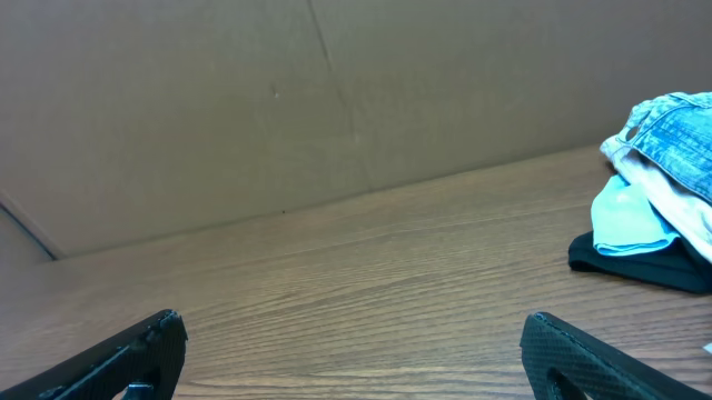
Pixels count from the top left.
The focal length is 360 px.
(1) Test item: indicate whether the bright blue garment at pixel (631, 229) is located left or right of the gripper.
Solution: Right
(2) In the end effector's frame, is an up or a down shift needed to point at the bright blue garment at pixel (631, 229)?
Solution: Down
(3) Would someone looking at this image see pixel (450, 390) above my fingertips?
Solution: No
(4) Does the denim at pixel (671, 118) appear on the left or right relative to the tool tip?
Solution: Right
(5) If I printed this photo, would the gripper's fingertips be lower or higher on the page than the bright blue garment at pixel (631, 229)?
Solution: Lower
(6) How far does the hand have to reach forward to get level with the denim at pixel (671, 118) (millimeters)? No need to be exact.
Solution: 284 millimetres
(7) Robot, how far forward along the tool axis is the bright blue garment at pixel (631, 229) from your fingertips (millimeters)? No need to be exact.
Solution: 210 millimetres
